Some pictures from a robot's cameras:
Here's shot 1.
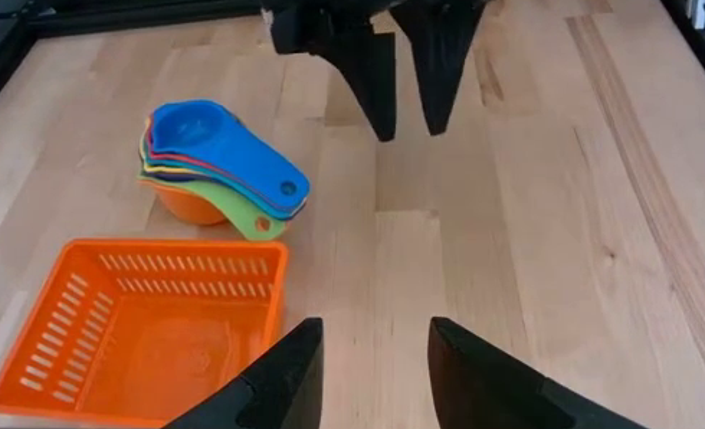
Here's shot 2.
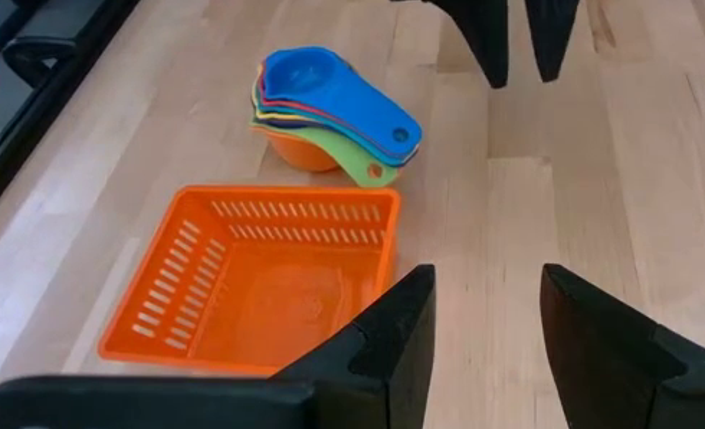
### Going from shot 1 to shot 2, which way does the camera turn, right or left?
Left

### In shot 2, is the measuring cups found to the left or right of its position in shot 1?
Right

